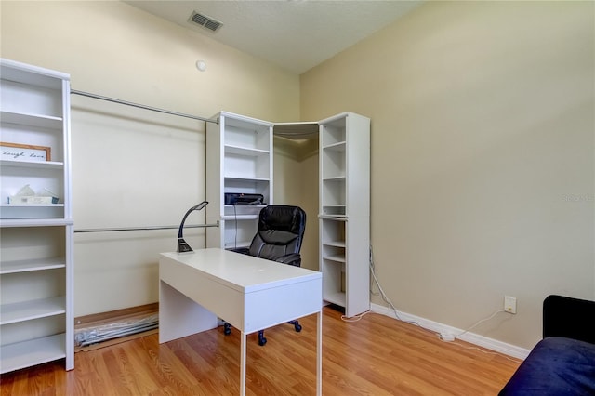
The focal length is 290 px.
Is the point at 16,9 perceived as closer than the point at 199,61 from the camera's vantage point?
Yes

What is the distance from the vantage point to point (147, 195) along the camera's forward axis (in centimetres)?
275

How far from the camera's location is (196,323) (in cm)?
246

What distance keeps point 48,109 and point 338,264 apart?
306cm

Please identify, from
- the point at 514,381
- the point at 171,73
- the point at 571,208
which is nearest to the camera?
the point at 514,381

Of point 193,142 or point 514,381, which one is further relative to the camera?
point 193,142

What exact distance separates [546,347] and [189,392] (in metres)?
1.82

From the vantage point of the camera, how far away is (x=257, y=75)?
3.62 meters

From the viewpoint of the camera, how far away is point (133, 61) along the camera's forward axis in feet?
8.84

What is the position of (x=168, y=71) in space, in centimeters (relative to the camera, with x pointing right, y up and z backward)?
(-131, 129, -291)

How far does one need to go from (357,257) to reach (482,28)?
2.21 metres

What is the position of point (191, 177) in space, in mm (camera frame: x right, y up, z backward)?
(-1122, 222, -3039)

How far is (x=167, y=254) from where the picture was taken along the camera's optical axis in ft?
7.37

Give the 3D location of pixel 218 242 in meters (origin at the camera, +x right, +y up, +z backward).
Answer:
(-0.80, -0.45, -2.91)

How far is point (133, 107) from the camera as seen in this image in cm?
269

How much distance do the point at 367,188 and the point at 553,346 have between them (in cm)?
200

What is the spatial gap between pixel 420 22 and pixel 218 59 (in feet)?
7.01

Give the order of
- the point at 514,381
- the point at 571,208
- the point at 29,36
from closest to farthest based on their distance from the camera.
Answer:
the point at 514,381
the point at 571,208
the point at 29,36

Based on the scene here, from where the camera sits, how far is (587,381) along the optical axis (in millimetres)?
983

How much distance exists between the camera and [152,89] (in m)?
2.81

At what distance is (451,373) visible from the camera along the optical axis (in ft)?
6.08

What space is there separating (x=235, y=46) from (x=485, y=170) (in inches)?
115

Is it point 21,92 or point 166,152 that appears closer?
point 21,92
